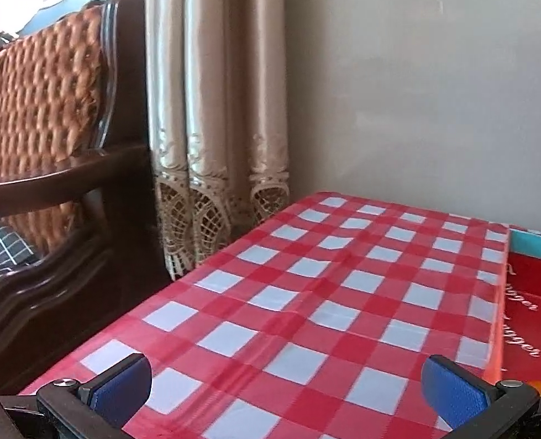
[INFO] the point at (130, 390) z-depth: 11 cm
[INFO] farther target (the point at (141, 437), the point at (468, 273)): the point at (468, 273)
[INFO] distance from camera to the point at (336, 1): 56 cm
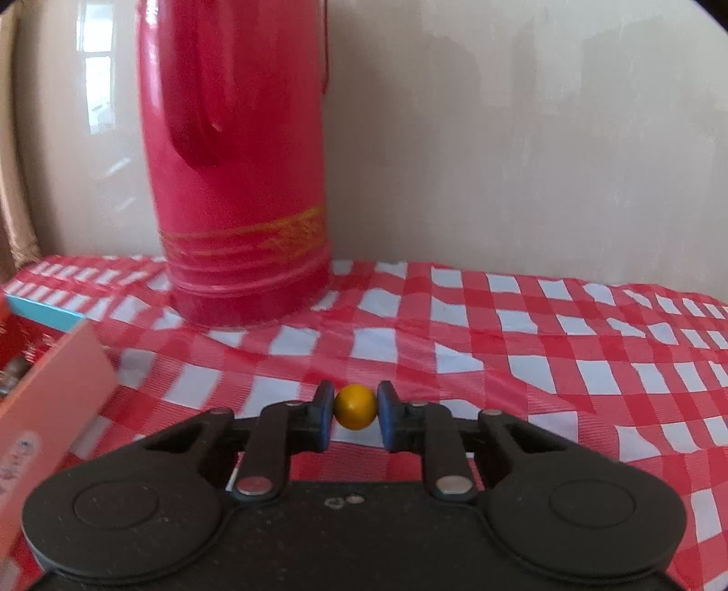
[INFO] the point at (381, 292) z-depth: 28 cm
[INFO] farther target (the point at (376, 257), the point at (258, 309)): the point at (376, 257)
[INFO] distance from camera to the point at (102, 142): 34 cm
